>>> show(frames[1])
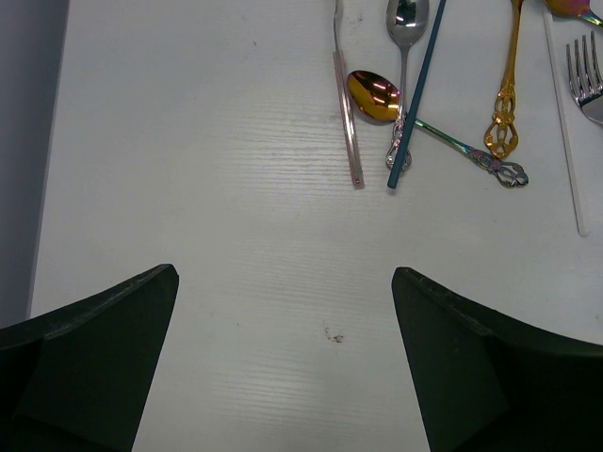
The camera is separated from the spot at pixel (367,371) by 0.290 metres.
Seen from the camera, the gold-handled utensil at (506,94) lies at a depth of 0.292 metres.
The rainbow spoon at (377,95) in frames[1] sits 0.293 metres from the camera.
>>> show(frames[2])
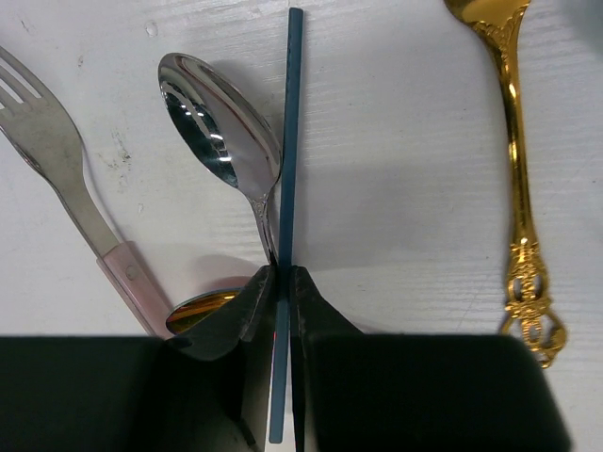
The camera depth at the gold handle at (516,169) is 0.120 metres.
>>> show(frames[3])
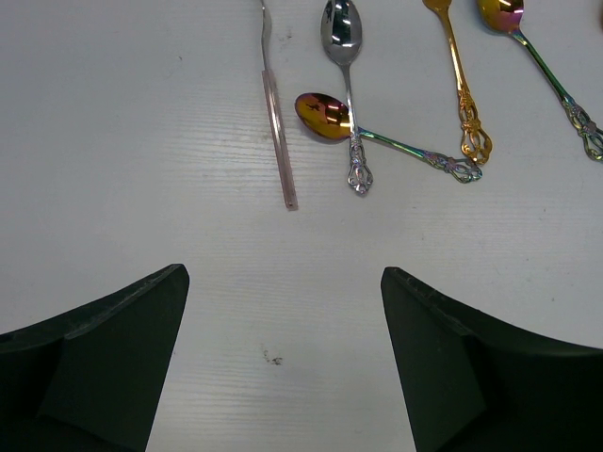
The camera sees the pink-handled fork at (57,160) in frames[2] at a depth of 0.132 metres.
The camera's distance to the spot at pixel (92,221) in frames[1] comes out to 0.334 metres.
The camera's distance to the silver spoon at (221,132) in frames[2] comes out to 0.112 metres.
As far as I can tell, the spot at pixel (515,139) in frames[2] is 0.116 metres from the camera.
